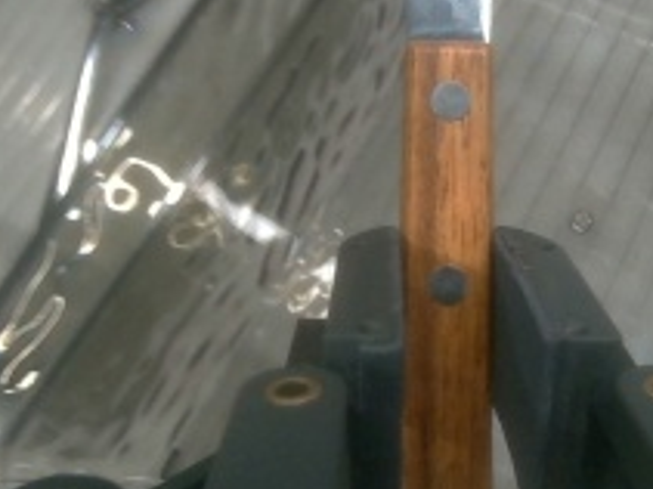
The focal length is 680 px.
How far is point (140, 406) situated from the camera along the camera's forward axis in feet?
0.53

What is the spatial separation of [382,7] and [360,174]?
0.175 ft

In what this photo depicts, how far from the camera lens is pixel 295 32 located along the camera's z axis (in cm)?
15.2

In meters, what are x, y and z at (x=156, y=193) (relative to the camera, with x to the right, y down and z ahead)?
(-0.035, -0.011, 0.144)

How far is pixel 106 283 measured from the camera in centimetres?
13.5

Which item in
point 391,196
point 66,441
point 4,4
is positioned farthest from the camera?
point 4,4

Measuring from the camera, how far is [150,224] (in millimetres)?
140

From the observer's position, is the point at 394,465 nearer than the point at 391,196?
Yes

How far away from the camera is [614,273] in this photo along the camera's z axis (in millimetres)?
196

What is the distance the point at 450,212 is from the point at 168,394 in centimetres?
10.8

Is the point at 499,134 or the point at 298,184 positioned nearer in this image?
the point at 298,184

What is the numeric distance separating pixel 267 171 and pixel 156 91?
3.3 centimetres

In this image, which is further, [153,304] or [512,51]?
[512,51]

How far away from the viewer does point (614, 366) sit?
6.9 cm

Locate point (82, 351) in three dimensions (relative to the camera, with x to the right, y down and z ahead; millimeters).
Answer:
(-46, 20, 134)

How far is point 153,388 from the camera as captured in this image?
16.4cm

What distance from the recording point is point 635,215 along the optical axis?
0.20 meters

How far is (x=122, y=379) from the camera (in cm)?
15.0

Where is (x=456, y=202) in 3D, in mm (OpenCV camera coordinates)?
(18, -6, 89)

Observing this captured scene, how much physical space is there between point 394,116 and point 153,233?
0.11 metres

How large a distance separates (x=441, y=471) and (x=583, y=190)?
0.14m

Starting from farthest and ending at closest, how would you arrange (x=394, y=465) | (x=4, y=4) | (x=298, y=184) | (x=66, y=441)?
(x=4, y=4), (x=298, y=184), (x=66, y=441), (x=394, y=465)

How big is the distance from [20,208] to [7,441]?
125mm
